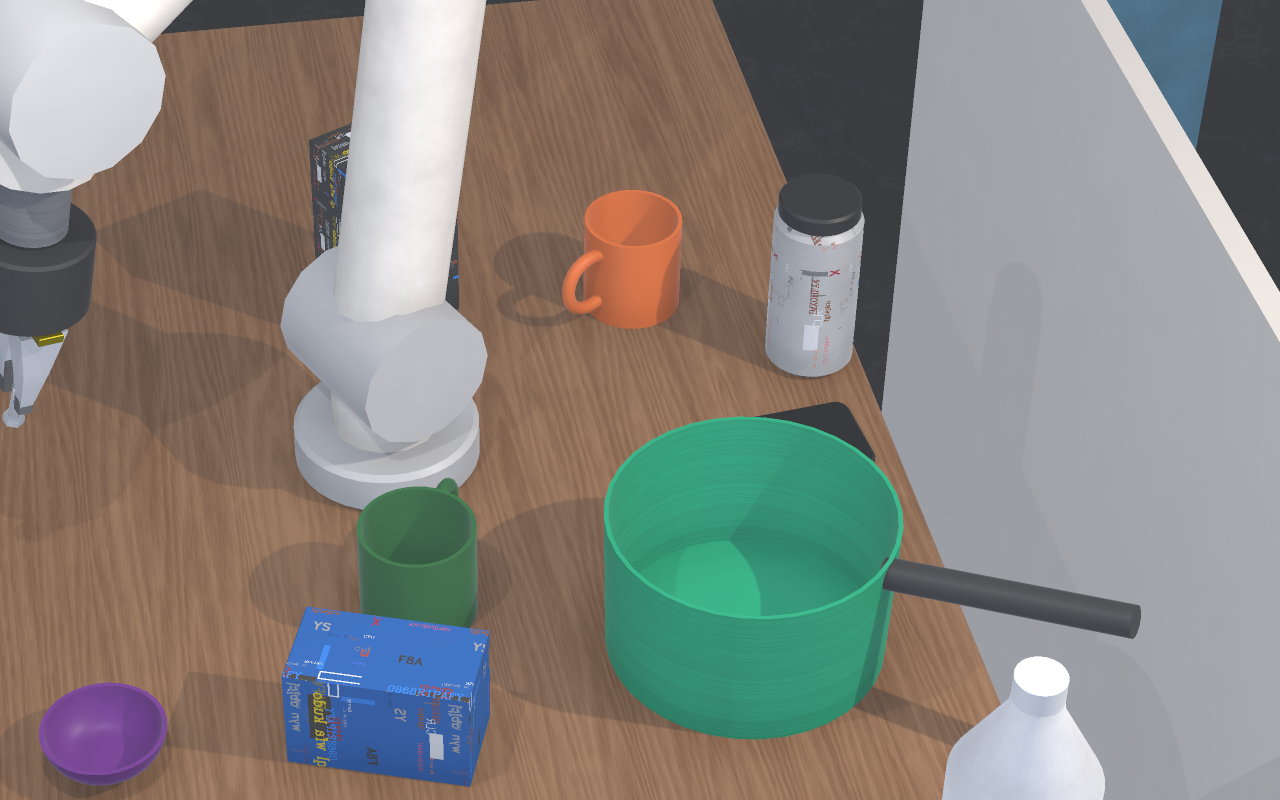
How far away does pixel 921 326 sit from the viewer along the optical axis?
290.9 cm

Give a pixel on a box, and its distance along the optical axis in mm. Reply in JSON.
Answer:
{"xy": [387, 696], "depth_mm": 1906}

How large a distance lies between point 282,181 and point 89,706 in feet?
2.031

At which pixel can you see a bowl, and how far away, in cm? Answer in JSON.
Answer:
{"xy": [103, 733], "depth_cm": 197.2}

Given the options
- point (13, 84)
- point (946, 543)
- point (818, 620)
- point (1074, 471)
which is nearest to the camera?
point (13, 84)

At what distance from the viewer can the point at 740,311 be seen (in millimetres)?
2339

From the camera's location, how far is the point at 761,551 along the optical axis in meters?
2.123

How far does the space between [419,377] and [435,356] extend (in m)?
0.019

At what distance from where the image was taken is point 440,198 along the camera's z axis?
2029mm

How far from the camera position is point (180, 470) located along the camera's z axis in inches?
85.79

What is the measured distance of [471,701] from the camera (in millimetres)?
1908

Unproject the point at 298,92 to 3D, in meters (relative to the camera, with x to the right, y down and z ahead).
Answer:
(-0.292, -0.263, 2.553)

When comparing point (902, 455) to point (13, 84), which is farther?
point (902, 455)

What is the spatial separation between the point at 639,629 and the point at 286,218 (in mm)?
609

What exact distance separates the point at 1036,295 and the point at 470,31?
745mm

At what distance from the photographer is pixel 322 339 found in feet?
6.884

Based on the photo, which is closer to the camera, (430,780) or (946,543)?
(430,780)

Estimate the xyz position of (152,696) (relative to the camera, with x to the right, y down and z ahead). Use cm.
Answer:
(-32.1, 19.5, 196.4)

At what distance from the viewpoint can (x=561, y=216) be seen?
2.428m
